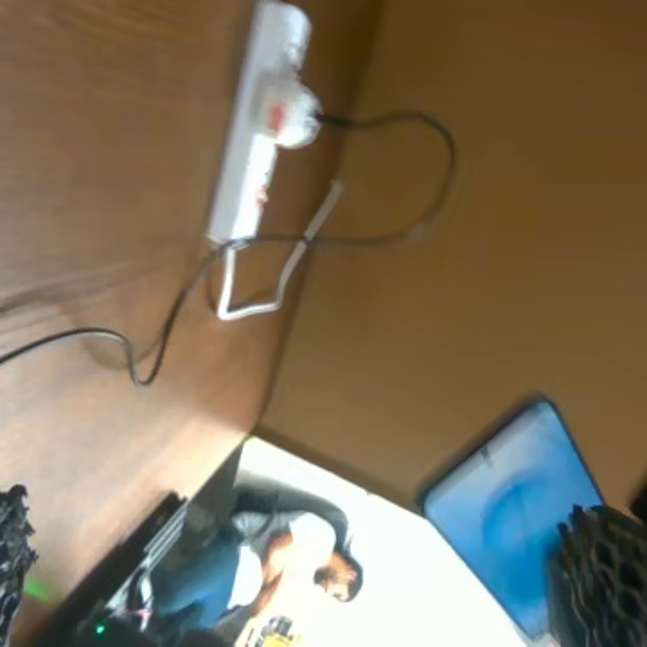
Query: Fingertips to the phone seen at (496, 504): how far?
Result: 20.5 cm away.
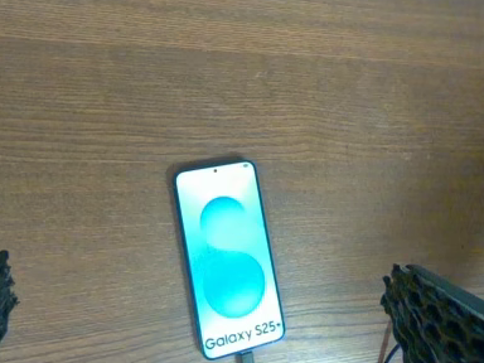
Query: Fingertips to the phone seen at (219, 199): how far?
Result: 26.2 cm away.
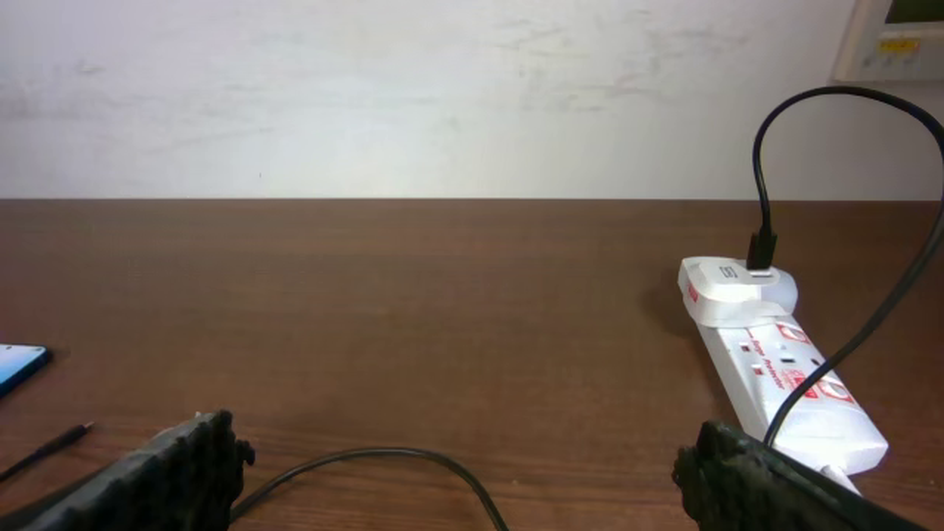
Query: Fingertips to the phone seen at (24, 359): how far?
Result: 44.3 cm away.
